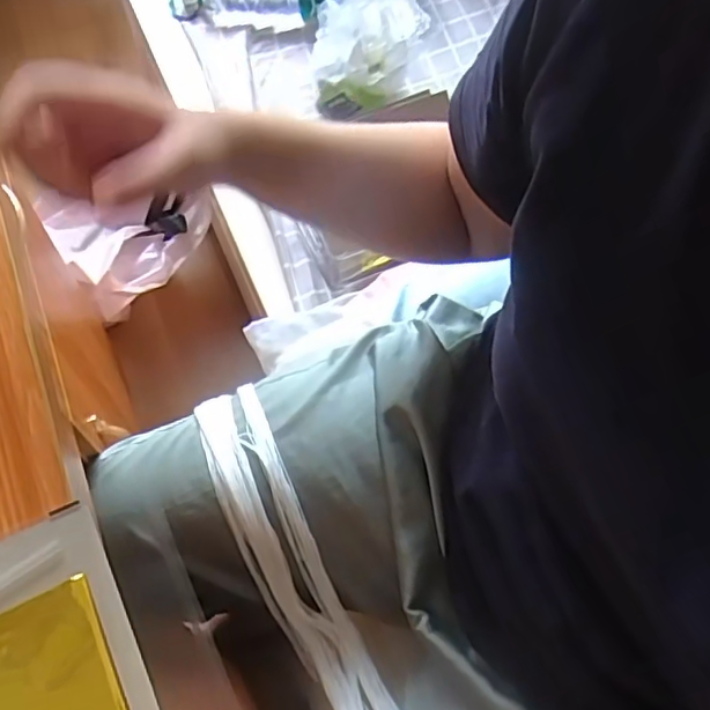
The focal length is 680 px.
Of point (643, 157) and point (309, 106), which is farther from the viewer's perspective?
point (309, 106)

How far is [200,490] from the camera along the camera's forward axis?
0.541 metres

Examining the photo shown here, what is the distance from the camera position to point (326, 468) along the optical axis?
538 millimetres

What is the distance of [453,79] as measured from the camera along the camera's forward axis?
0.912 metres

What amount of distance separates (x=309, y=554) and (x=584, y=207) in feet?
1.186

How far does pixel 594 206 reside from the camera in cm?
28.8

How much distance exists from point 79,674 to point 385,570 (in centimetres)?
30.1

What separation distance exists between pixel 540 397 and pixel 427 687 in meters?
0.300

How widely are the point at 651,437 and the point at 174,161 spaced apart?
0.868 feet

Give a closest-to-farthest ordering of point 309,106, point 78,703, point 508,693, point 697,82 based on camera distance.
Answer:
point 697,82 < point 78,703 < point 508,693 < point 309,106

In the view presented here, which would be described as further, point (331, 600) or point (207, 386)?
point (207, 386)

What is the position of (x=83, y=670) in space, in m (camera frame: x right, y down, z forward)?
(-0.116, 0.135, 0.285)

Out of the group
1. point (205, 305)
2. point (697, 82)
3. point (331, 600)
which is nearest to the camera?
point (697, 82)

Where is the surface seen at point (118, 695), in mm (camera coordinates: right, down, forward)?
(-101, 145, 284)

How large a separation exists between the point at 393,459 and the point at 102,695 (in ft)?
0.972

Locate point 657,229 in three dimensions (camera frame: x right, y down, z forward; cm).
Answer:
(11.7, -4.9, 26.9)

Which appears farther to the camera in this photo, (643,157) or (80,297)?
(80,297)

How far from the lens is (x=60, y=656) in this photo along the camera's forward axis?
28.6 centimetres

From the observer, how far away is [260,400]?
578mm

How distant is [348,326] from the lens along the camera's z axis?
717 millimetres

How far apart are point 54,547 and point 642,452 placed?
26.7cm

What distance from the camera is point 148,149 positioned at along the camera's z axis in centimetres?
33.7

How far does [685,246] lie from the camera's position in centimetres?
26.1
